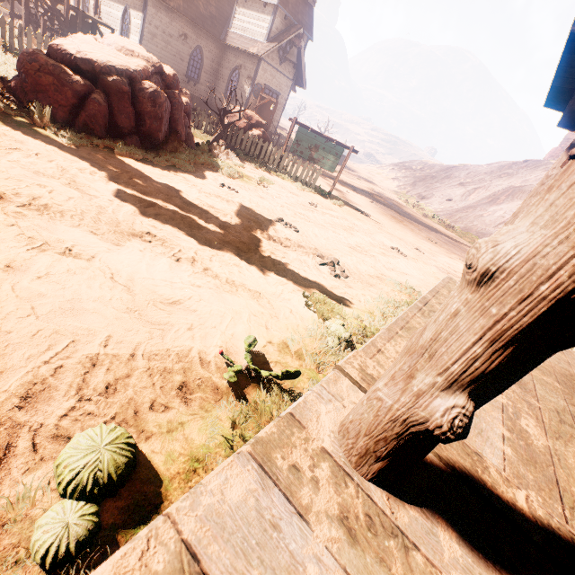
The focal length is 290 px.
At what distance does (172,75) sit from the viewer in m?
7.95

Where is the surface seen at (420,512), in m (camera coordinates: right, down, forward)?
(0.48, 0.82, 1.05)

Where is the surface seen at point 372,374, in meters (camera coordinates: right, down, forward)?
(0.47, 0.48, 1.59)

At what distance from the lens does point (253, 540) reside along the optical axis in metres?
0.78

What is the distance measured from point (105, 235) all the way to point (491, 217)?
38843 mm

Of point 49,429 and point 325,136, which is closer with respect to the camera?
point 49,429

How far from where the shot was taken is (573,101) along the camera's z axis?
10.4 ft

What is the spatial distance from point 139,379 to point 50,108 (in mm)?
6364

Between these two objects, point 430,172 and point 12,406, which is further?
point 430,172

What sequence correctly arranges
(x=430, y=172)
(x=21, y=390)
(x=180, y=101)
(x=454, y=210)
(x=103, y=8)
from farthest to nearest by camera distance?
1. (x=430, y=172)
2. (x=454, y=210)
3. (x=103, y=8)
4. (x=180, y=101)
5. (x=21, y=390)

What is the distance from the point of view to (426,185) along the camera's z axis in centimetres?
5159

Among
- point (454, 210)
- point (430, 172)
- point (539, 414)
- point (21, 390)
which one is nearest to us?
point (21, 390)

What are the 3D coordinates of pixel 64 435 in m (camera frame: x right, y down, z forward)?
(-1.25, 0.83, 1.61)

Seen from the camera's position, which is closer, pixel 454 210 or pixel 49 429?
pixel 49 429

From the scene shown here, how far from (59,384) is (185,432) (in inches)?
33.9

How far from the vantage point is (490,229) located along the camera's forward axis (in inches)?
1230

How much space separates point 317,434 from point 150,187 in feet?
18.0

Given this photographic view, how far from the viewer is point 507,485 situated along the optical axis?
51.9 inches

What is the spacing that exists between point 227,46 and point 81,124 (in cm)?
2105

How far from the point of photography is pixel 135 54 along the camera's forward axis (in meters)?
7.09

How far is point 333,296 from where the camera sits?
15.4 ft

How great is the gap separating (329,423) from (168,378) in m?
1.48

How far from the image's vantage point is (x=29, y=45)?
1093 cm
